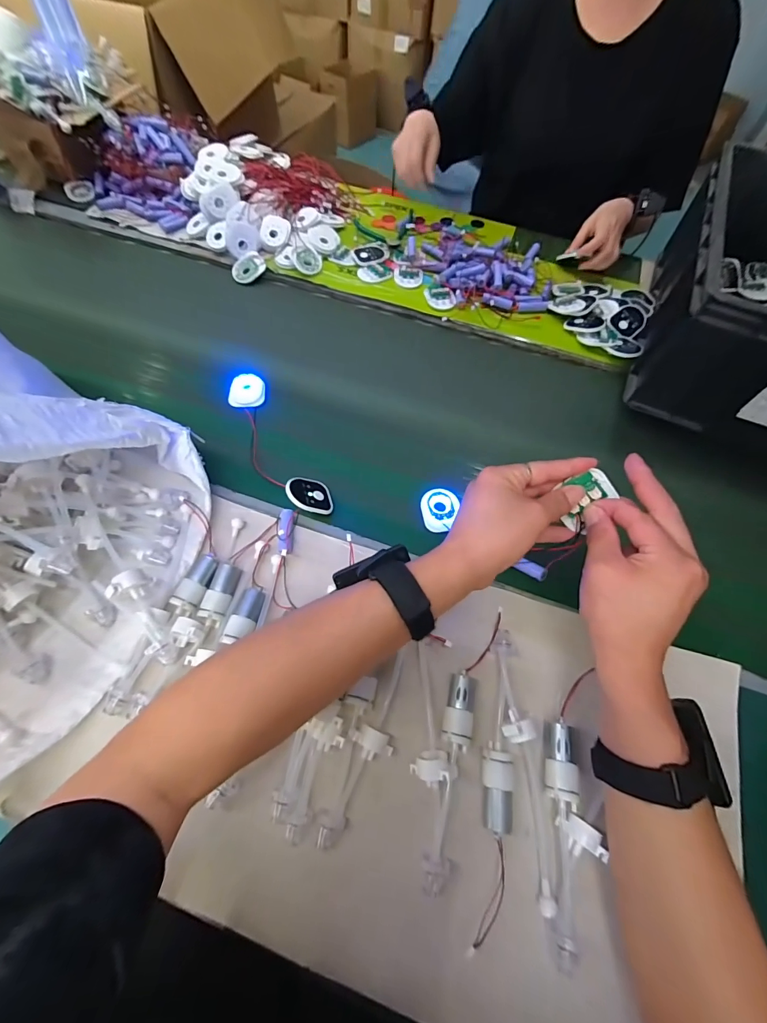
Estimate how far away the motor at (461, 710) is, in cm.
36.3
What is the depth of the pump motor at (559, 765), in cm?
34.0
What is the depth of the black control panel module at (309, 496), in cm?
45.7
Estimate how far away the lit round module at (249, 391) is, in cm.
55.4
